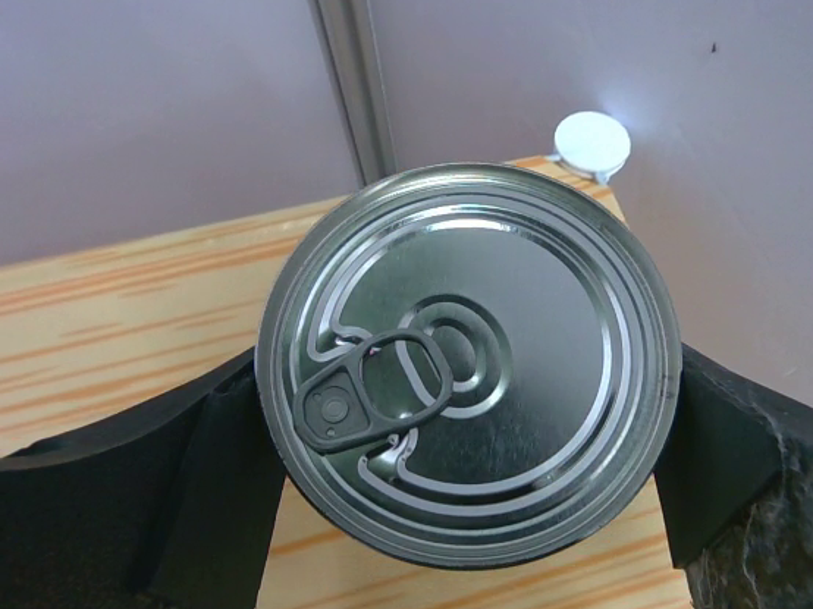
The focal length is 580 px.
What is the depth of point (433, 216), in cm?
11.5
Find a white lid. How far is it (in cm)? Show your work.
Pixel: (592, 143)
Edge pixels: (557, 126), (626, 160)
Apparent size = √((626 − 557)² + (160 − 126)²) = 77 px
Physical size ≈ 3.6 cm
Depth = focal length × physical size / apparent size = 580 × 3.6 / 77 = 27.1 cm
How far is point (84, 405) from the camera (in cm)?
21.5
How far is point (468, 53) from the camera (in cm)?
33.3
